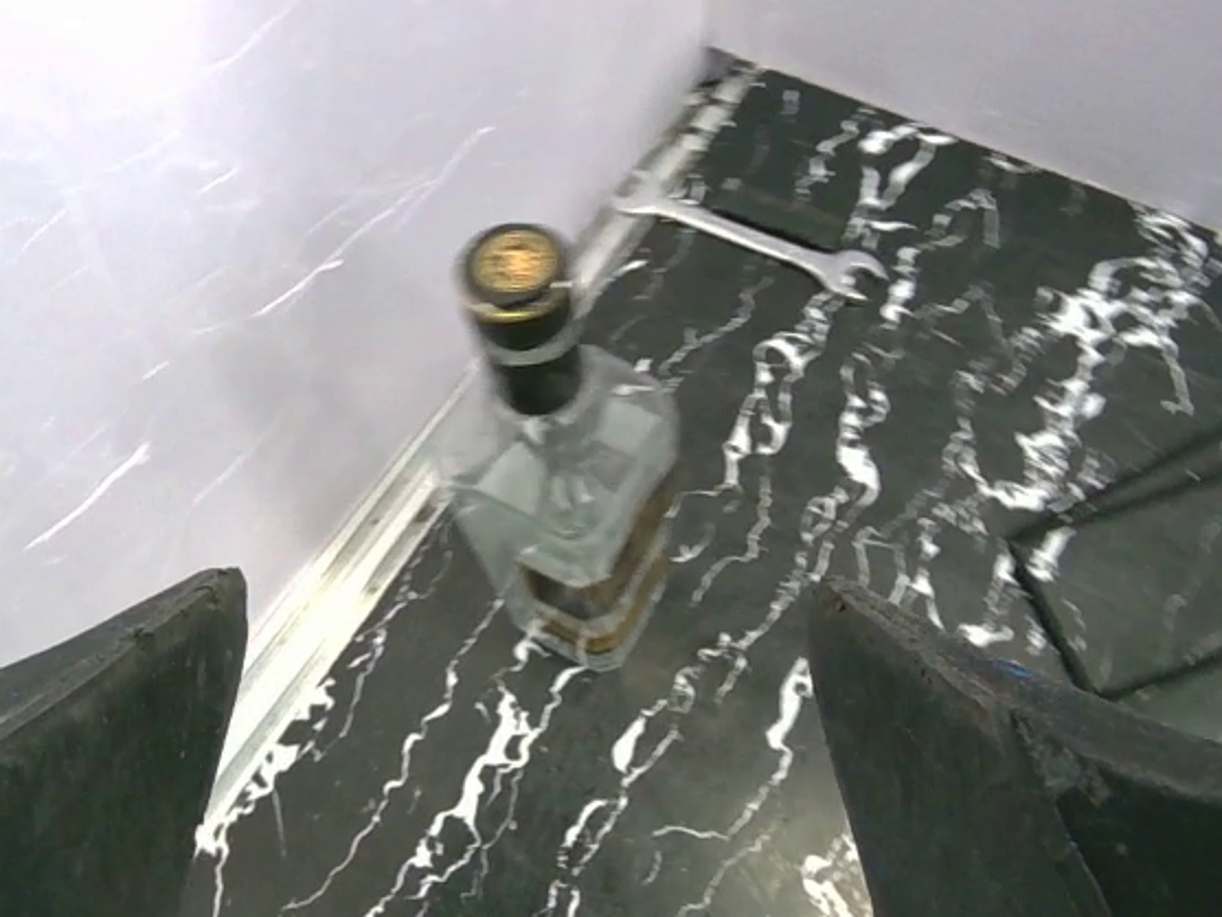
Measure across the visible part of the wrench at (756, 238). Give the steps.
True size ~ 15.0 cm
Endpoints: (622, 189), (854, 275)
Apparent size = sqrt((854 - 622)**2 + (275 - 189)**2) = 247 px
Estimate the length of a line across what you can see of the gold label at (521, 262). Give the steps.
True size ~ 2.1 cm
Endpoints: (472, 262), (556, 262)
Apparent size = 556 - 472 = 84 px
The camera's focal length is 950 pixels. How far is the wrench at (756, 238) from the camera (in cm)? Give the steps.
Distance from the camera = focal length * true size / apparent size = 950 * 15.0 / 247 = 57.7 cm
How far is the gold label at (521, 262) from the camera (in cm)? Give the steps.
Distance from the camera = focal length * true size / apparent size = 950 * 2.1 / 84 = 23.8 cm
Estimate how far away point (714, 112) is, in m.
0.636
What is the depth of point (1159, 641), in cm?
44.3
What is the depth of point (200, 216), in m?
0.355
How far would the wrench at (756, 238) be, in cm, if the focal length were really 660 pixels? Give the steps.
Distance from the camera = focal length * true size / apparent size = 660 * 15.0 / 247 = 40.1 cm
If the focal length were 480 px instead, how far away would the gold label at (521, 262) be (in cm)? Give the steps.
Distance from the camera = focal length * true size / apparent size = 480 * 2.1 / 84 = 12.0 cm
